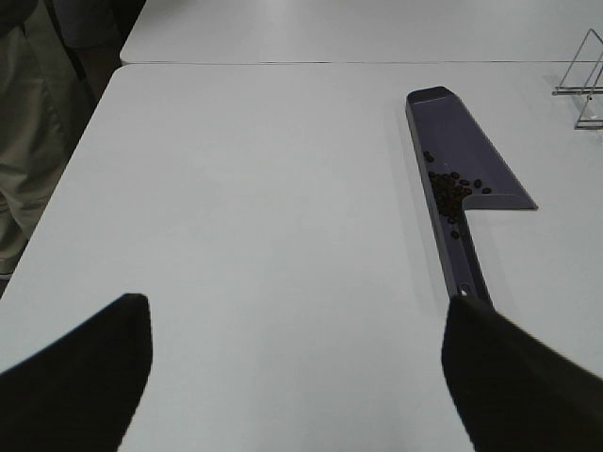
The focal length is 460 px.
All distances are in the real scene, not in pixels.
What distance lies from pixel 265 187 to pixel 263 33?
320 mm

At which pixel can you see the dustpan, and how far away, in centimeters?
(466, 160), 53.0 centimeters

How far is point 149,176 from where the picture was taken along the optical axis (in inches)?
20.33

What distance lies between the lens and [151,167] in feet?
1.73

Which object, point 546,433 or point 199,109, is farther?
point 199,109

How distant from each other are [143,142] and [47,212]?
0.13 m

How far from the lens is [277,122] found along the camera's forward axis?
1.892ft

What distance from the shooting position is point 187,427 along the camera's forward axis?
0.35 m

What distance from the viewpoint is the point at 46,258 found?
1.464 feet

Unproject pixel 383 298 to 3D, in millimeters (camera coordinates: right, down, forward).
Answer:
(75, 84, 416)

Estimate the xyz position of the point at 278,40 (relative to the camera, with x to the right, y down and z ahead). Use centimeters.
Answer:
(-3.2, -24.7, 70.0)

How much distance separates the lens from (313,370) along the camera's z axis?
1.227 ft

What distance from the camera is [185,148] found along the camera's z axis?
547 mm

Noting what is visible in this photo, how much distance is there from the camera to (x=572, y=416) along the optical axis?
71mm

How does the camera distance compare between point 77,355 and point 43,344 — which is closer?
point 77,355

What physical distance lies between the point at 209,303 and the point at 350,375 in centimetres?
13.7

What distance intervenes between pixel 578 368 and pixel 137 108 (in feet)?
1.94

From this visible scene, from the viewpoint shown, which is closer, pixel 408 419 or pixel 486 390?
pixel 486 390
